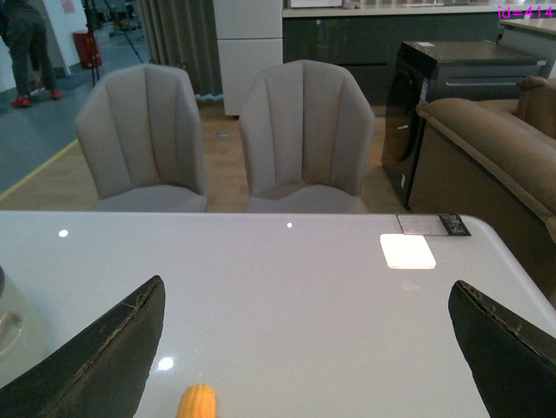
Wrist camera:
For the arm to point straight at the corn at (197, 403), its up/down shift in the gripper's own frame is 29.2 cm down.
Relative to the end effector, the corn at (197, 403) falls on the left.
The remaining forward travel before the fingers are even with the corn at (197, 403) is 14.1 cm.
